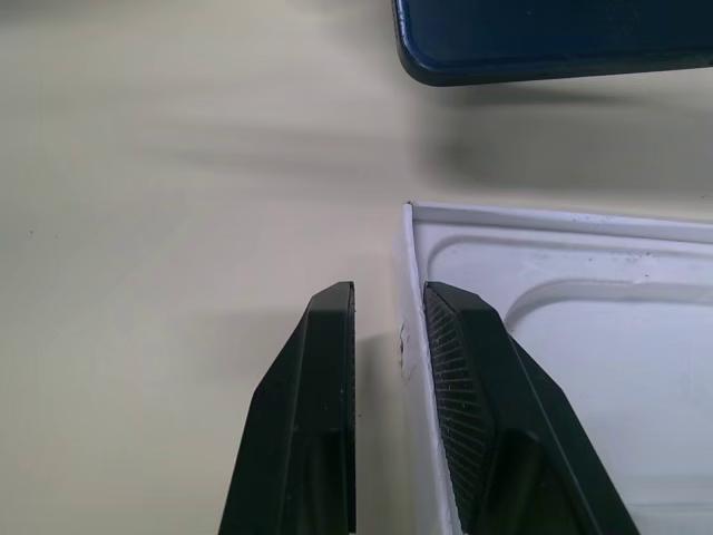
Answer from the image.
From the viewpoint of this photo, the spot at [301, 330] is 3 inches away.
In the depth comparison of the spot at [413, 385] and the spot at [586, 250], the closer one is the spot at [413, 385].
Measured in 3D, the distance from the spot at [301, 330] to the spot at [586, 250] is 3 inches.
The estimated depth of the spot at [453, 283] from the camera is 4 inches.
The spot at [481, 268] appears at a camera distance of 4 inches.
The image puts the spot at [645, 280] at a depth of 5 inches.
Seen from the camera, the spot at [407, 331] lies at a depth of 4 inches.
